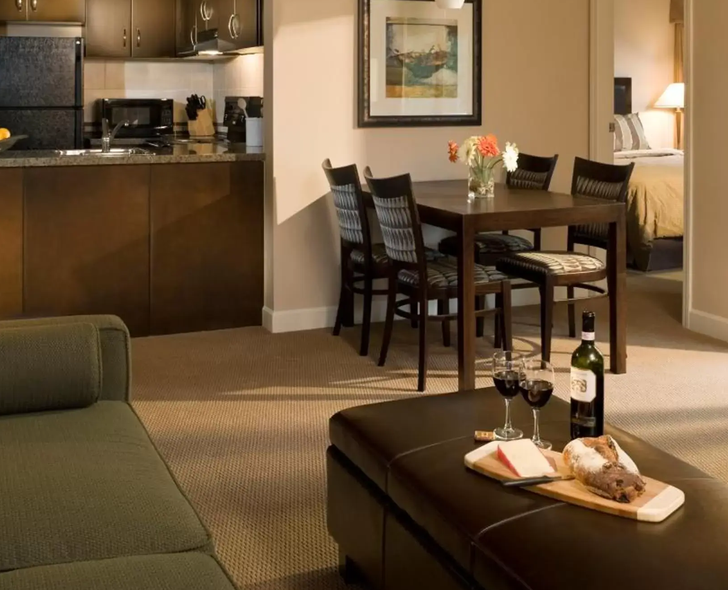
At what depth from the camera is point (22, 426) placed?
8.27ft

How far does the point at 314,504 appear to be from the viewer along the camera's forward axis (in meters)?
3.27

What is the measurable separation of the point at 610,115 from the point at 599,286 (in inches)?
64.0

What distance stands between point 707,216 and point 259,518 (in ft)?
11.1

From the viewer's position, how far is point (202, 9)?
6.94 m

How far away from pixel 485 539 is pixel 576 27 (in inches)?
196

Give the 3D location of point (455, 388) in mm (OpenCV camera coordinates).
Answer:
(403, 410, 4646)

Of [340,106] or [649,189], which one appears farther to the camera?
[649,189]

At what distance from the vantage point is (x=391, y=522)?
235 cm

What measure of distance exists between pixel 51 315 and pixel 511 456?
1.88 meters

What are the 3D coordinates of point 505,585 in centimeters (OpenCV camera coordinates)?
(25, 51, 187)

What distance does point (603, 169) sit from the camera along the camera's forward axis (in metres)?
5.30

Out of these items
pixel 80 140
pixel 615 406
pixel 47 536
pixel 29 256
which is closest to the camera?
pixel 47 536

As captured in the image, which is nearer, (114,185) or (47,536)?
(47,536)

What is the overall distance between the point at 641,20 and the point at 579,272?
630 cm

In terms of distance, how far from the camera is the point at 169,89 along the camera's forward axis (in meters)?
8.03

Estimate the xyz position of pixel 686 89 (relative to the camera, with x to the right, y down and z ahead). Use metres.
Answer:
(1.74, -1.11, 5.61)

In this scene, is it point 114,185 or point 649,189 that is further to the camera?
point 649,189

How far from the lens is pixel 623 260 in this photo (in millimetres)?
4858

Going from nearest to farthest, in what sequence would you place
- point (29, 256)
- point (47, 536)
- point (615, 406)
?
point (47, 536) < point (615, 406) < point (29, 256)

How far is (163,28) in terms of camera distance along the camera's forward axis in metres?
7.61

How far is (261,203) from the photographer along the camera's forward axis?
586 centimetres

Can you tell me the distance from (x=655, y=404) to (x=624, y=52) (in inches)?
264
